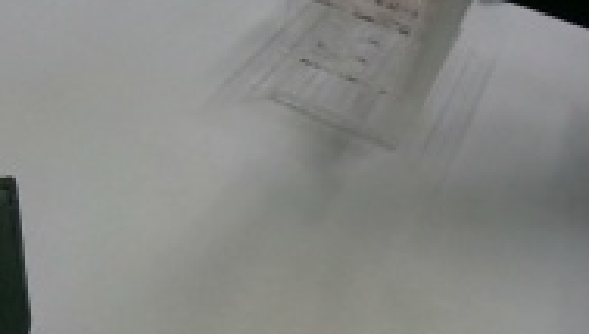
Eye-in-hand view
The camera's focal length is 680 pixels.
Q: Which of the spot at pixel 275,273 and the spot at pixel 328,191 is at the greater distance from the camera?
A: the spot at pixel 328,191
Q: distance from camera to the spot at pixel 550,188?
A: 37.9 cm
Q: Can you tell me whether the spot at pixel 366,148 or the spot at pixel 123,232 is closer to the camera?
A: the spot at pixel 123,232
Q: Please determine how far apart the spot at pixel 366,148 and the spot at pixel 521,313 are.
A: 12.3 cm
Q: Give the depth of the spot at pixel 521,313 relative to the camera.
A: 30.6 cm
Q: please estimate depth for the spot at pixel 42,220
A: 30.0 cm
